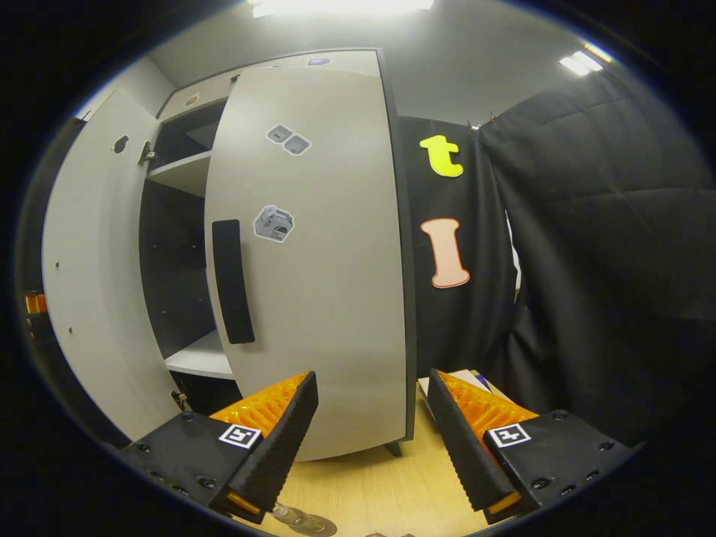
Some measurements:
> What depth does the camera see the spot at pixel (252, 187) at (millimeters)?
Close to 264 mm.
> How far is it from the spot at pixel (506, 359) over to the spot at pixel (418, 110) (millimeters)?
My estimate is 1513 mm.
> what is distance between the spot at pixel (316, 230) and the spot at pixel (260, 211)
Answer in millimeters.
77 mm
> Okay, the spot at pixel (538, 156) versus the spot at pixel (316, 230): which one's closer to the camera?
The closer one is the spot at pixel (316, 230).
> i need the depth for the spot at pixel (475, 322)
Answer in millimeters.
It's 926 mm away.
